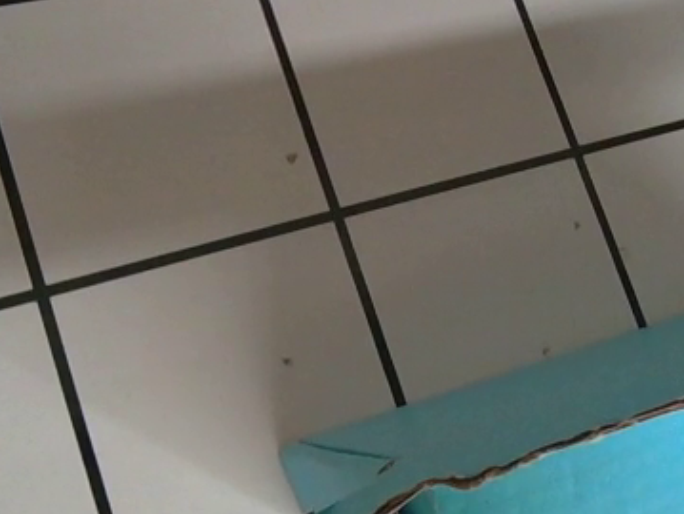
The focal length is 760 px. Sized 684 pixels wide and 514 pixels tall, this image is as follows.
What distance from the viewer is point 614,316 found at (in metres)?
0.28

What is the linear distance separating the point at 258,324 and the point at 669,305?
0.516 feet

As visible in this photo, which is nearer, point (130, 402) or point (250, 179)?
point (130, 402)

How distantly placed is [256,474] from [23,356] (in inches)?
3.17

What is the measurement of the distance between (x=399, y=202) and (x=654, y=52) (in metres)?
0.13

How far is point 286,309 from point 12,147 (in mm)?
103

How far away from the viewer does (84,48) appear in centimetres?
26.4

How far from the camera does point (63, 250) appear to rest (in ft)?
0.81

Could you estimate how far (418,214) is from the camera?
0.894 ft

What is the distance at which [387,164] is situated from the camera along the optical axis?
27.5 cm

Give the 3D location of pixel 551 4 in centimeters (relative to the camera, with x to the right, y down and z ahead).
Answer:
(8.5, -10.2, 30.6)

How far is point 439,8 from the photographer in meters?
0.29

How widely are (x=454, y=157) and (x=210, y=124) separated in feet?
0.29

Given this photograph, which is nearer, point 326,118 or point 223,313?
point 223,313

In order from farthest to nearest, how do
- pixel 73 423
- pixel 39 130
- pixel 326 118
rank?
pixel 326 118
pixel 39 130
pixel 73 423

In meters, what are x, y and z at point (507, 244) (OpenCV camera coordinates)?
(0.061, -0.004, 0.276)

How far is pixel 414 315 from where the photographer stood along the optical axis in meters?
0.26

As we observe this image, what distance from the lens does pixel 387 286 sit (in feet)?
0.86

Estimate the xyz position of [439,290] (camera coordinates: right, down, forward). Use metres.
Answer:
(0.035, 0.012, 0.267)

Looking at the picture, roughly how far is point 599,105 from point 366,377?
0.14m

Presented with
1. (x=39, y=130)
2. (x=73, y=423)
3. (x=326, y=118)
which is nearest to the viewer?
(x=73, y=423)

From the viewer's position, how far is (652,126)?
302 millimetres
